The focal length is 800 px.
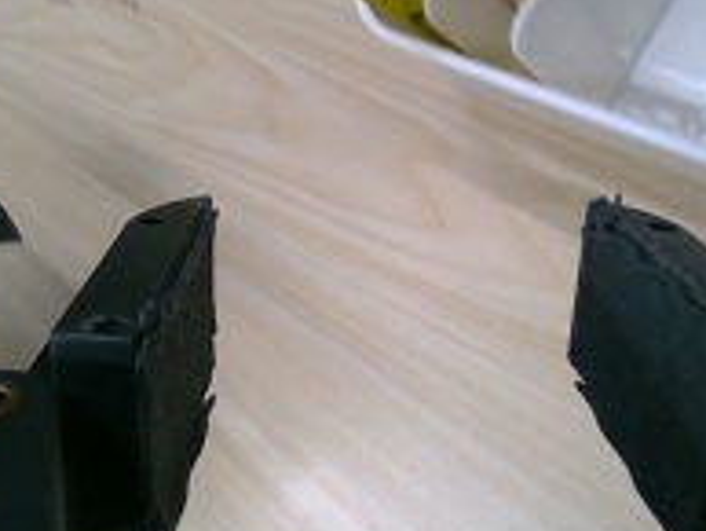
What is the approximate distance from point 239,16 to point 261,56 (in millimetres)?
25

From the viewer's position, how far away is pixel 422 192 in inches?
9.81

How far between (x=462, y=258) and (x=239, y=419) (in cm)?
9.4

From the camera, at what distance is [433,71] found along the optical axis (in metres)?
0.256

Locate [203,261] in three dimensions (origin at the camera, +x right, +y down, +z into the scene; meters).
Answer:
(-0.017, -0.001, 0.091)

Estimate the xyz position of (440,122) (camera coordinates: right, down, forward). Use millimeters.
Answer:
(28, -46, 251)

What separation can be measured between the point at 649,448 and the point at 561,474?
13.1 cm

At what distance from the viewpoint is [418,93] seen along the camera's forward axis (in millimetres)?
257

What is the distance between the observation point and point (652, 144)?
0.169 m

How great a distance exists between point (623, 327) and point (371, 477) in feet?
0.523

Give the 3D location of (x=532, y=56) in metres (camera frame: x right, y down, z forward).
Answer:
(0.040, -0.047, 0.178)

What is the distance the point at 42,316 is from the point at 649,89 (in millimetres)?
255

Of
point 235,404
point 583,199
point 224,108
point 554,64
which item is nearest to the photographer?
point 554,64

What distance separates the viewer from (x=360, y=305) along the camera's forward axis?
0.830 feet

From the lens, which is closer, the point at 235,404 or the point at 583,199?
the point at 583,199

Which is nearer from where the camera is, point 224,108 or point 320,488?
point 320,488

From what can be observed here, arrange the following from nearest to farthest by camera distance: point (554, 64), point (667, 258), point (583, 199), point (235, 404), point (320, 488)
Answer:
point (667, 258)
point (554, 64)
point (583, 199)
point (320, 488)
point (235, 404)

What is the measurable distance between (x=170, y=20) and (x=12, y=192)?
0.373ft

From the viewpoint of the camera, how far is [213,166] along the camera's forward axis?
300mm

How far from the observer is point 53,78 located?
0.369m

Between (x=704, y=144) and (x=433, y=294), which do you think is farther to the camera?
(x=433, y=294)

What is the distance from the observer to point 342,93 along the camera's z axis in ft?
0.900

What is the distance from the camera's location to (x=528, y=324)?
223 mm
